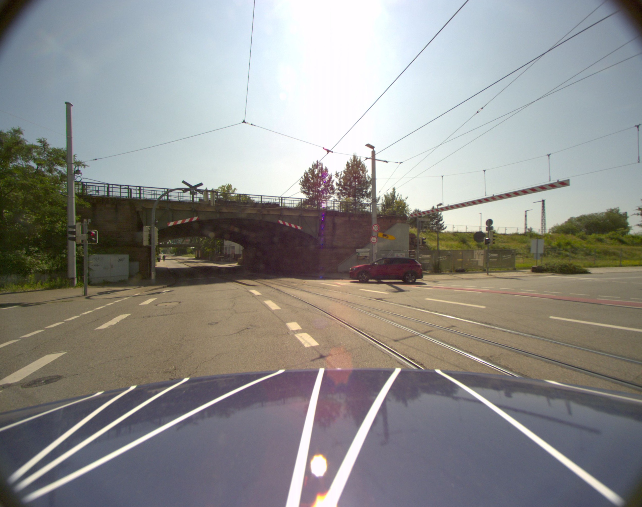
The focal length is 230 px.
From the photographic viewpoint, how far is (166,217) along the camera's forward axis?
1768 centimetres

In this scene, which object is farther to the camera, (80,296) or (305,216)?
(305,216)

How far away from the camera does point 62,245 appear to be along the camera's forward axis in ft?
44.7

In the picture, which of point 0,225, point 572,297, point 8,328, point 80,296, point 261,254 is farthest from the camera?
point 261,254

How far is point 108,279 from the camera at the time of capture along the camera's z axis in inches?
544

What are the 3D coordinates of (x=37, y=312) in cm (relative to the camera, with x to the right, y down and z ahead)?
(-949, 189, 750)

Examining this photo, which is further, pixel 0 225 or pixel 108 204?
pixel 108 204

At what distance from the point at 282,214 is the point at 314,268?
5.91 m

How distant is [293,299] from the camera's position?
28.8 feet

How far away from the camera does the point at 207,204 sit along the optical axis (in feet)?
58.1

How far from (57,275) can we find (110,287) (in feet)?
7.40

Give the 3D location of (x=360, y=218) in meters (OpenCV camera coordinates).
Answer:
(3.72, -3.63, 21.95)

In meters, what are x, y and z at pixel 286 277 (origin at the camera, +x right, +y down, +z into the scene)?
(-2.98, 1.80, 18.76)

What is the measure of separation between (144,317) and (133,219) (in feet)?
46.6

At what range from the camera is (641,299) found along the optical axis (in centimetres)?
801

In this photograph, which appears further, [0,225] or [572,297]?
[0,225]

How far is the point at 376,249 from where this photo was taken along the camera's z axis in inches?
881

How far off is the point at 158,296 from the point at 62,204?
351 inches

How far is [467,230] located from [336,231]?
36816mm

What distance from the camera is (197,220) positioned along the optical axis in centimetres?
1821

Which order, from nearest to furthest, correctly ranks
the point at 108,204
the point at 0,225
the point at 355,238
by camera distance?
1. the point at 0,225
2. the point at 108,204
3. the point at 355,238

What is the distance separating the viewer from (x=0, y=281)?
1022cm

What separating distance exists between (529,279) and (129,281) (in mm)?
26920
